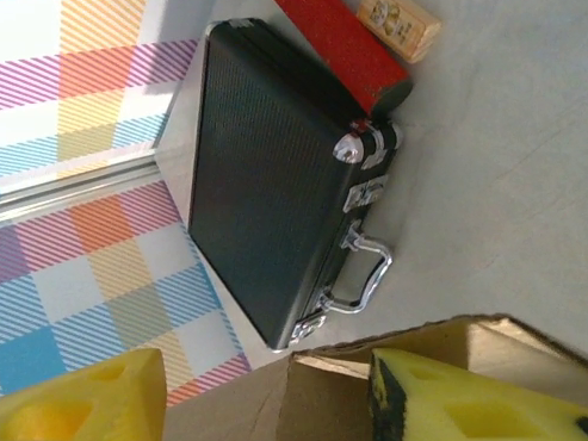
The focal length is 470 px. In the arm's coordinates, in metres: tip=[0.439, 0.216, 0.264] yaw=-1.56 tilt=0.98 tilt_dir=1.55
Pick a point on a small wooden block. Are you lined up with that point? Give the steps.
Small wooden block: at (398, 19)
Going straight down, the gripper lands: right of the picture
Gap right in the picture ≈ -0.171 m
Gap up in the picture ≈ 0.046 m
Picture right, in the arm's axes = (cos(yaw), sin(yaw)) = (cos(-1.56), sin(-1.56)) = (0.011, -1.000)
Picture up, in the arm's axes = (-sin(yaw), cos(yaw)) = (1.000, 0.011)
Move = gap right × picture right + gap up × picture up = -0.171 × (0.011, -1.000) + 0.046 × (1.000, 0.011) = (0.044, 0.172) m
New position = tip + move = (0.439, 0.216) + (0.044, 0.172) = (0.483, 0.388) m
Distance to move = √(0.044² + 0.172²) = 0.178 m
Lined up (within 0.02 m)? 0.178 ≥ 0.02, so no
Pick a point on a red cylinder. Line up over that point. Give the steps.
Red cylinder: at (319, 10)
Going straight down, the gripper lands: right of the picture
Gap right in the picture ≈ -0.230 m
Gap up in the picture ≈ 0.050 m
Picture right, in the arm's axes = (cos(yaw), sin(yaw)) = (cos(-1.56), sin(-1.56)) = (0.011, -1.000)
Picture up, in the arm's axes = (-sin(yaw), cos(yaw)) = (1.000, 0.011)
Move = gap right × picture right + gap up × picture up = -0.230 × (0.011, -1.000) + 0.050 × (1.000, 0.011) = (0.047, 0.231) m
New position = tip + move = (0.439, 0.216) + (0.047, 0.231) = (0.486, 0.447) m
Distance to move = √(0.047² + 0.231²) = 0.236 m
Lined up before the move (within 0.02 m)? 0.236 ≥ 0.02, so no
